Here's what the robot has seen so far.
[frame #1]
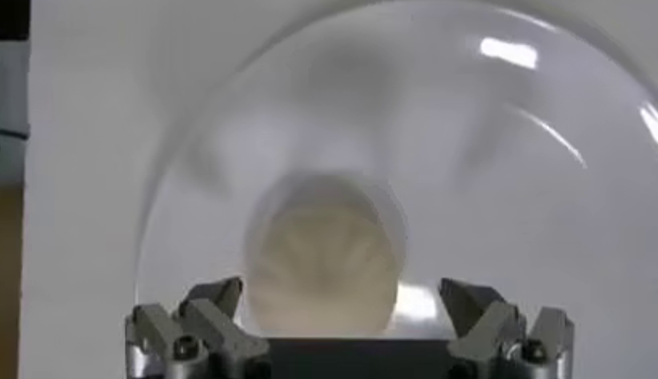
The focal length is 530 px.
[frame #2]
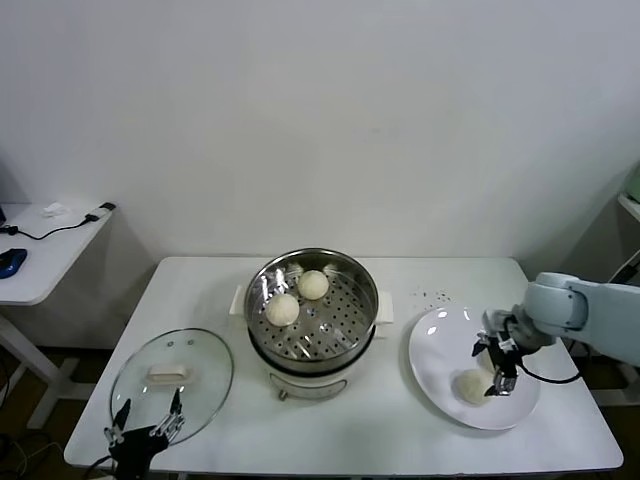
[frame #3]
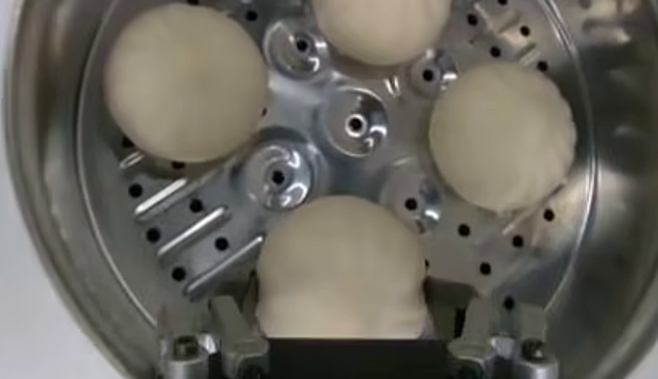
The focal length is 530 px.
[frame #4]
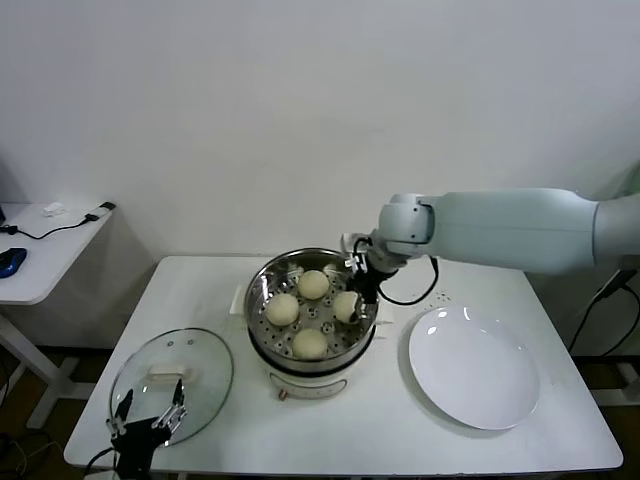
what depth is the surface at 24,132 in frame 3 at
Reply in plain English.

Seen from the camera, the surface at 24,132 in frame 3 lies at a depth of 18.5cm.

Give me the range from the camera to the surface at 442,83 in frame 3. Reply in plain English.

The depth of the surface at 442,83 in frame 3 is 28.5cm.

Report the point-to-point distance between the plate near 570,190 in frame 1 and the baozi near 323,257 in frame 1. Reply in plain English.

Taking depth into account, the plate near 570,190 in frame 1 and the baozi near 323,257 in frame 1 are 14.7cm apart.

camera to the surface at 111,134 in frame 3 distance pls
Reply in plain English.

The surface at 111,134 in frame 3 sits 25.1cm from the camera.

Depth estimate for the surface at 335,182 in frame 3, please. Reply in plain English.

The camera sees the surface at 335,182 in frame 3 at a depth of 27.1cm.

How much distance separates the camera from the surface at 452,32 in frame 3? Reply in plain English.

The scene depth at the surface at 452,32 in frame 3 is 29.1cm.

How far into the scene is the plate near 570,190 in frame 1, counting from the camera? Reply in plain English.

The distance from the camera to the plate near 570,190 in frame 1 is 29.9cm.

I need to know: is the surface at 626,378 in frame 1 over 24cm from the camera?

yes

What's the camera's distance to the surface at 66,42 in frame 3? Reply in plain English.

The distance from the camera to the surface at 66,42 in frame 3 is 22.4cm.

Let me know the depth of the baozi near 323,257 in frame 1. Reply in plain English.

In camera coordinates, the baozi near 323,257 in frame 1 has a depth of 26.8cm.

